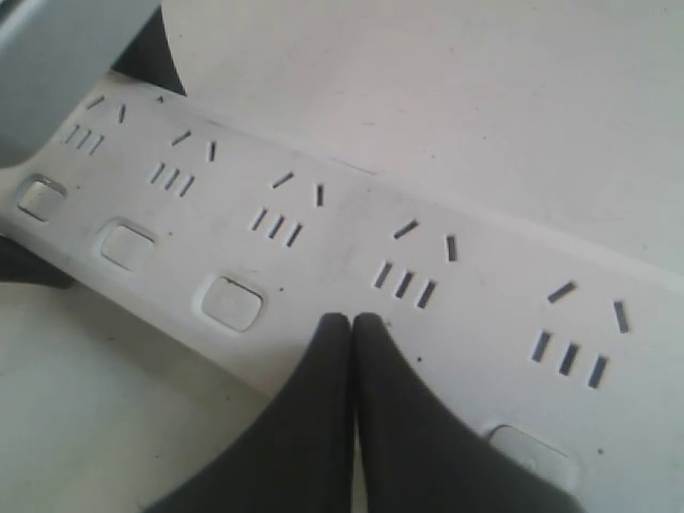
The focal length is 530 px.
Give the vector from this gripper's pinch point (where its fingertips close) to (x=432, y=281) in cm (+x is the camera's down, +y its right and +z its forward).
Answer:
(-2.0, 2.2, 0.3)

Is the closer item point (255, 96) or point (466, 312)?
point (466, 312)

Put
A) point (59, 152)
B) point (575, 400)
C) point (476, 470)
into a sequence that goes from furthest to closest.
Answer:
1. point (59, 152)
2. point (575, 400)
3. point (476, 470)

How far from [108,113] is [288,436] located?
0.124 m

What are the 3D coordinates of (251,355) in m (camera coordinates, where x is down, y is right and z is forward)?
(0.029, -0.021, 0.124)

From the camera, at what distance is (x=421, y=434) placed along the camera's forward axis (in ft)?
0.256

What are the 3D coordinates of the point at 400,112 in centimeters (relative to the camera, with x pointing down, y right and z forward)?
(-4.4, 2.2, 19.4)

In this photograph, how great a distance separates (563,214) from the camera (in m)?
0.163

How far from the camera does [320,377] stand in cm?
9.5

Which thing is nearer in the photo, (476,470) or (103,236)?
(476,470)

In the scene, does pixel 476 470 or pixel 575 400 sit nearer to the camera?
pixel 476 470

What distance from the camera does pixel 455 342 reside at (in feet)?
0.383

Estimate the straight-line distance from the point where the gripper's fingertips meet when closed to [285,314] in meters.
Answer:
0.019

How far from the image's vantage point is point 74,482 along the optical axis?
0.149 meters

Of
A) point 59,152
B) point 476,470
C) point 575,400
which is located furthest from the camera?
point 59,152

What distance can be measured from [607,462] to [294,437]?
0.215 feet

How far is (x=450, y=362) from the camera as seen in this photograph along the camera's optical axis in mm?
115

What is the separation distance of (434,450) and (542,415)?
0.146 feet

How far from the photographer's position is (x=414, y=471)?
0.067 m

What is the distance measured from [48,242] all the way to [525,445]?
13.0 cm

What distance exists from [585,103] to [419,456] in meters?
0.151

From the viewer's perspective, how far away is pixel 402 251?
0.420ft

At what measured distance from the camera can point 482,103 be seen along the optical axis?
0.189m

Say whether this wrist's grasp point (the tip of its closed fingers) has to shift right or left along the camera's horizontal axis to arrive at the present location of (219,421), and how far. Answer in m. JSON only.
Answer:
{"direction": "left", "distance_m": 0.034}

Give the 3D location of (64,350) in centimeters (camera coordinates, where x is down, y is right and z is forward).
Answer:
(3.7, -8.7, 16.8)

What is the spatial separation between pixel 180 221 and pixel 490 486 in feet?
0.341

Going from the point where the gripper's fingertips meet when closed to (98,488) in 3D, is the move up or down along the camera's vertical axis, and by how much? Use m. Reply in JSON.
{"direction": "down", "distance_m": 0.039}
